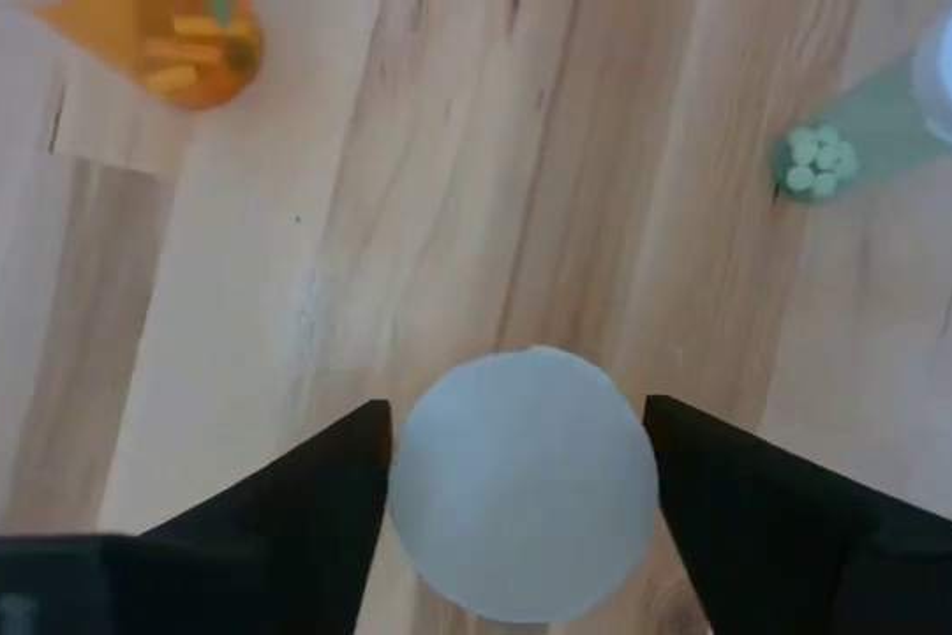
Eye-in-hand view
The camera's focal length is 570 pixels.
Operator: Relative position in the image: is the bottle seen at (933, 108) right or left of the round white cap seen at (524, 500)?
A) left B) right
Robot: B
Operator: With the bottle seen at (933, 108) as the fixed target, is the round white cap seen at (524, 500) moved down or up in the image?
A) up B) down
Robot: A
